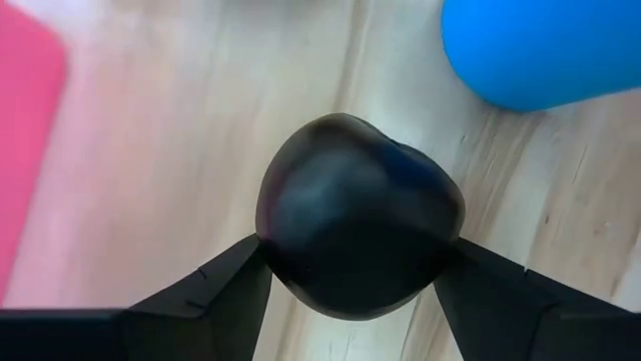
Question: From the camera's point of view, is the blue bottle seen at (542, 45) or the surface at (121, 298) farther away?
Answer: surface at (121, 298)

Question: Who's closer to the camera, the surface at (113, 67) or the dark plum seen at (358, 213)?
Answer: dark plum seen at (358, 213)

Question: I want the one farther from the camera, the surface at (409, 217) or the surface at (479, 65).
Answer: surface at (479, 65)

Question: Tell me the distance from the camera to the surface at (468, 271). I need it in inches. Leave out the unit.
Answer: 3.2

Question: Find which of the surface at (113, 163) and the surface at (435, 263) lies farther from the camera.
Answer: surface at (113, 163)

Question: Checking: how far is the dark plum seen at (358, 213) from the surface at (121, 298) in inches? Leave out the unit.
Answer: 5.4

